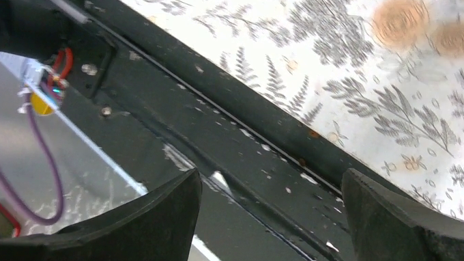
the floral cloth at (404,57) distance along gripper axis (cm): 11.4
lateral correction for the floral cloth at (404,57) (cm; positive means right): +10.4
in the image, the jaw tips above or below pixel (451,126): below
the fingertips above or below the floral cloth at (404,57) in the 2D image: below
